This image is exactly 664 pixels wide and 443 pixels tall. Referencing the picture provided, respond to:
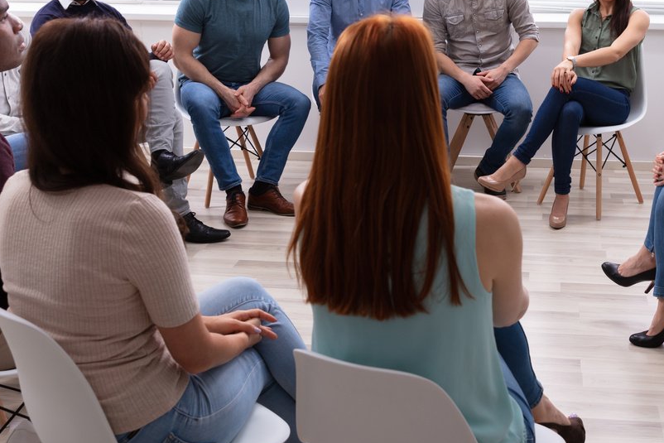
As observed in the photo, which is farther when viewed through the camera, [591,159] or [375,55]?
[591,159]

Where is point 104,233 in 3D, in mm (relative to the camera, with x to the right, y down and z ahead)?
(-379, 19, 1659)

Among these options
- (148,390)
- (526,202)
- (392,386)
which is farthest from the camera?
(526,202)

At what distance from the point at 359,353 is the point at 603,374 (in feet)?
5.19

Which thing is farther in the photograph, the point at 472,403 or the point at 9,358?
the point at 9,358

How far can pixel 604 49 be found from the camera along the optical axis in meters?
4.50

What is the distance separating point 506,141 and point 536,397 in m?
2.84

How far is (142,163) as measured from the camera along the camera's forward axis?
70.1 inches

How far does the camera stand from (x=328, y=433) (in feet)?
5.39

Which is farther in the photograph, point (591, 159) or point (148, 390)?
point (591, 159)

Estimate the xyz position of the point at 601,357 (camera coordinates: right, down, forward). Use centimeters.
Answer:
(89, 45, 315)

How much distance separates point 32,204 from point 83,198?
0.36 ft

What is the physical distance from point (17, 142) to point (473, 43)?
2.37m

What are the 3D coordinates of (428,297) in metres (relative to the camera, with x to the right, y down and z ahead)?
(0.16, 0.13, 1.61)

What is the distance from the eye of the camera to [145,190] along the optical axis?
69.3 inches

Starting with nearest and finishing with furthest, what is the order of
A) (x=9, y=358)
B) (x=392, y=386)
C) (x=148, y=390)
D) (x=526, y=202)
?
1. (x=392, y=386)
2. (x=148, y=390)
3. (x=9, y=358)
4. (x=526, y=202)

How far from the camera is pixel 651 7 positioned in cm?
532

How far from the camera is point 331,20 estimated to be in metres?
5.09

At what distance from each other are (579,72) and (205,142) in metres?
1.86

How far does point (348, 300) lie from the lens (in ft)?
5.40

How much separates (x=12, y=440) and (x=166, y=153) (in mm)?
2277

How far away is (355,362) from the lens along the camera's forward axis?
1.73 m

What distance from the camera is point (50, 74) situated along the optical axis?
167 cm
